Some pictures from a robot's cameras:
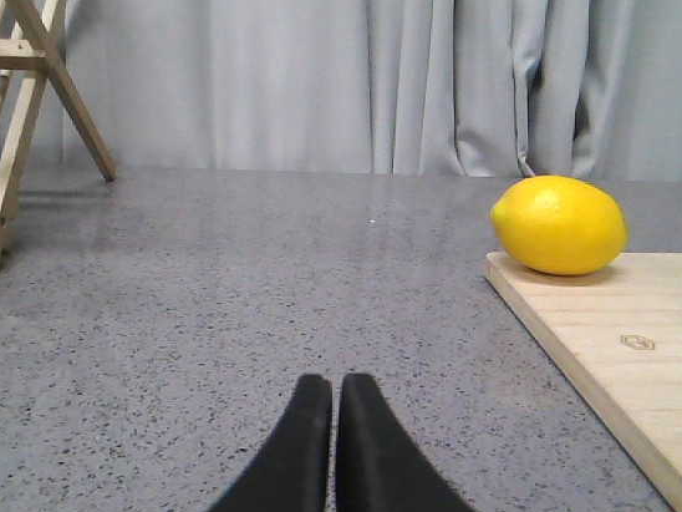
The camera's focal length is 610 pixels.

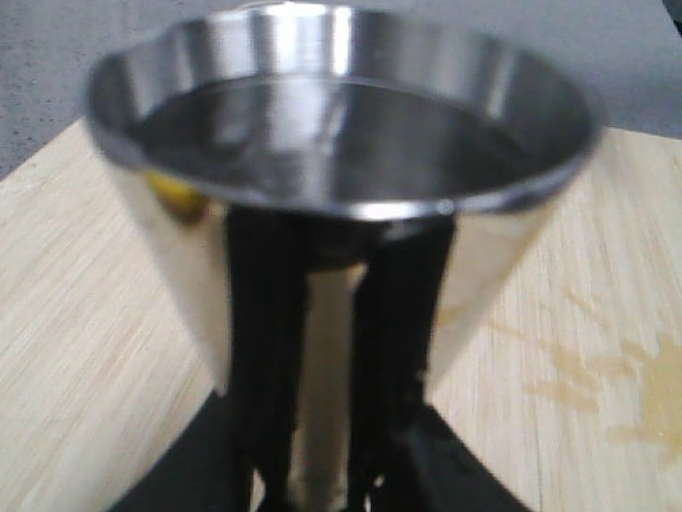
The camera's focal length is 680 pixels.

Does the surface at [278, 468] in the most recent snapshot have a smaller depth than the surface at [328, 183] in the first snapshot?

yes

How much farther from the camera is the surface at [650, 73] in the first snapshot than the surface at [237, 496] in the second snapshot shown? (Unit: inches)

27.3

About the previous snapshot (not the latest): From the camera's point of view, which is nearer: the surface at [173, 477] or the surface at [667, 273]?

surface at [173, 477]

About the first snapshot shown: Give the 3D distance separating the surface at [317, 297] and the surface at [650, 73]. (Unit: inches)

23.5

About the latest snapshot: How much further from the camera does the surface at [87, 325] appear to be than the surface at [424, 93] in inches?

3.5

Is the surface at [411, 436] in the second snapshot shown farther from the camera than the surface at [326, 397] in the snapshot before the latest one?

no

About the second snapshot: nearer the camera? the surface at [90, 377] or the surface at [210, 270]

surface at [210, 270]

